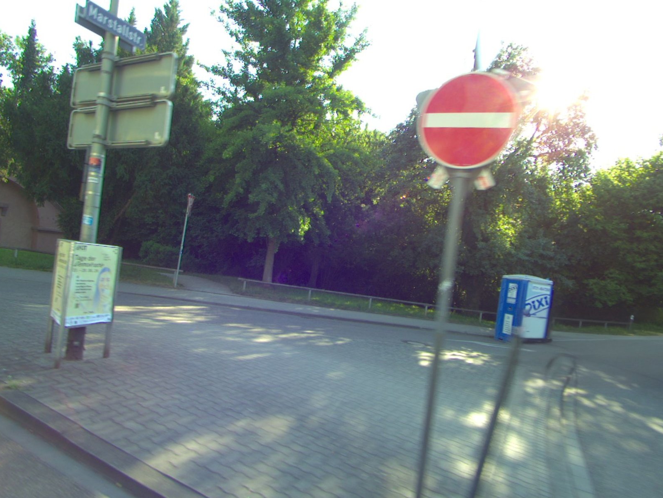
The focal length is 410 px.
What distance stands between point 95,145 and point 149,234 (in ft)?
107

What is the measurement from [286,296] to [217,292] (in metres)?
2.57

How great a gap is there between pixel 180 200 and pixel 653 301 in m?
23.2

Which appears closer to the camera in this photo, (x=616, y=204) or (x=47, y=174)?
(x=47, y=174)

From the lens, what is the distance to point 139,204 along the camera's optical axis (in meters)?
14.0

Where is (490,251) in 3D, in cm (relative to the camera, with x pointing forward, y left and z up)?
(1975, -747, -13)

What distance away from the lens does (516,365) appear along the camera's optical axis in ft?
29.6

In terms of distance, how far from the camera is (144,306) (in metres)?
9.77

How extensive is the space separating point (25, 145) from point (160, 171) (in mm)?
4390

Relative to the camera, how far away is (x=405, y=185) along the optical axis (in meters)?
16.7

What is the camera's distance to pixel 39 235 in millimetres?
23898

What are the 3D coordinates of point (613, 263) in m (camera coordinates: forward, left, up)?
(20.10, -13.24, -0.66)

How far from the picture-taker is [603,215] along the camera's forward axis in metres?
19.3

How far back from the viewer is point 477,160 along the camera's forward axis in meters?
2.55

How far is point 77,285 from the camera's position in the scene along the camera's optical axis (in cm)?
412

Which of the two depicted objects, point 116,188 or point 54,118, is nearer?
point 54,118

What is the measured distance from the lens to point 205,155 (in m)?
16.3

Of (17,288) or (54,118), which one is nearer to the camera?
(17,288)

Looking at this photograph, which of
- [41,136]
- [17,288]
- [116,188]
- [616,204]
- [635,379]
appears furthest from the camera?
[616,204]

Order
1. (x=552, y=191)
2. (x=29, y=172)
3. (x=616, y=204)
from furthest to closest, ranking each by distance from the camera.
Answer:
(x=552, y=191) > (x=616, y=204) > (x=29, y=172)

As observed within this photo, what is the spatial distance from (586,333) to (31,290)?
16.1 metres

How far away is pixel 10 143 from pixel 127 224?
15.4 feet

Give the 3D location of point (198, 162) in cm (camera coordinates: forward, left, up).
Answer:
(1524, 503, 315)
